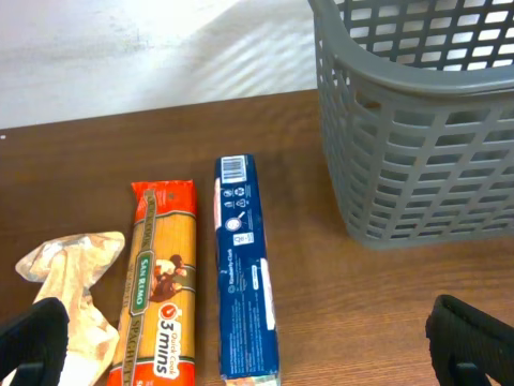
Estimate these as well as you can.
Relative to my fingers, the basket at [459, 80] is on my right.
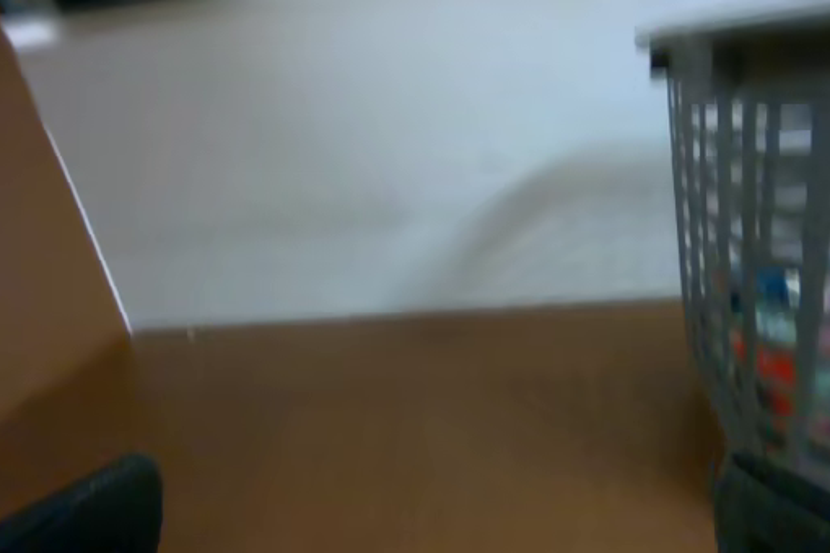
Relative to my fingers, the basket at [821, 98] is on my right.
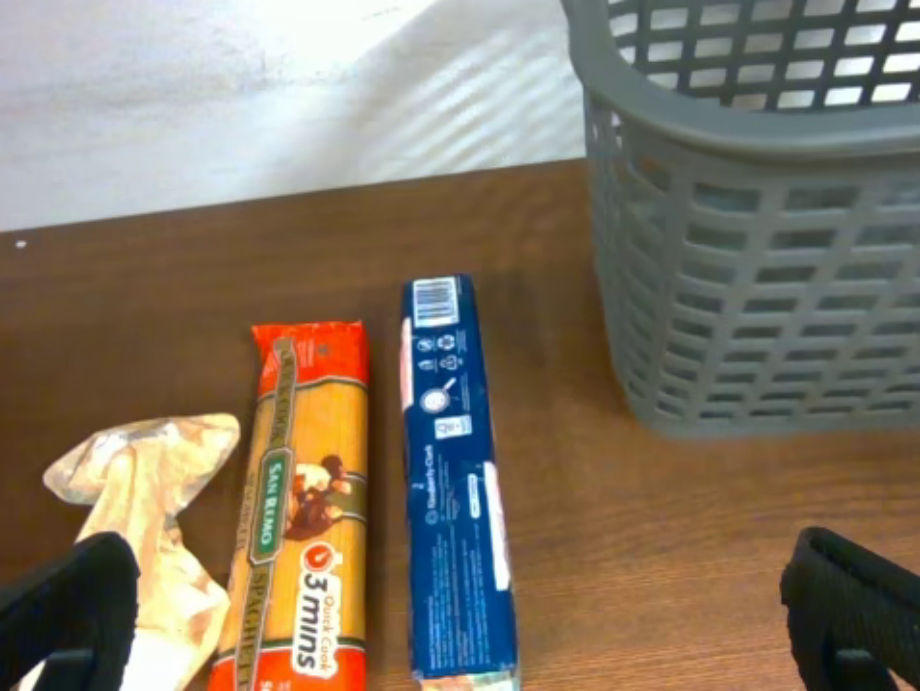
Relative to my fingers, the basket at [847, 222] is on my right.
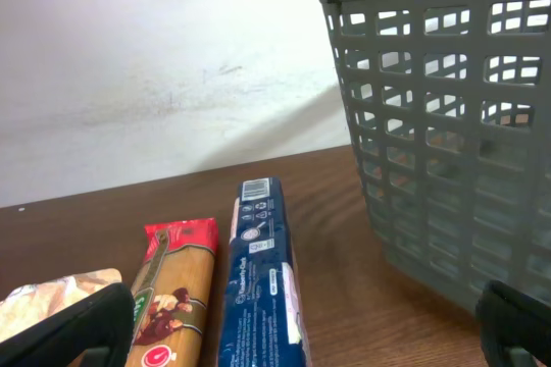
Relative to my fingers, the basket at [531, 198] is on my right.
